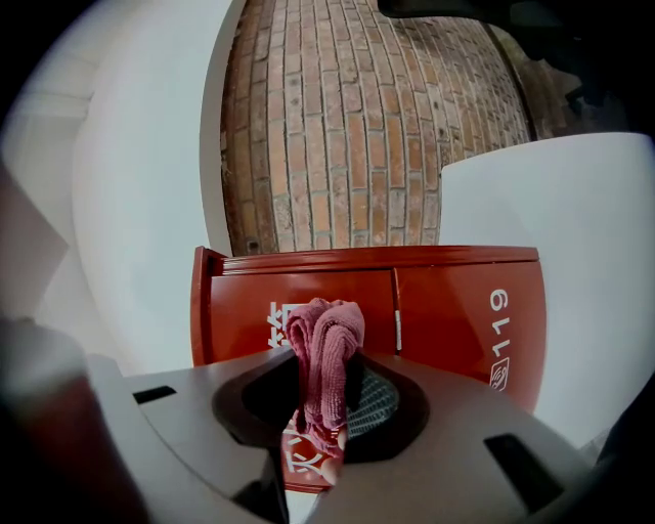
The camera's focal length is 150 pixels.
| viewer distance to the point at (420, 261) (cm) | 14.0 |
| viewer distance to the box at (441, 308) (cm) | 13.0 |
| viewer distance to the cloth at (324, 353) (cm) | 7.9 |
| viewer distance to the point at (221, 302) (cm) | 14.1 |
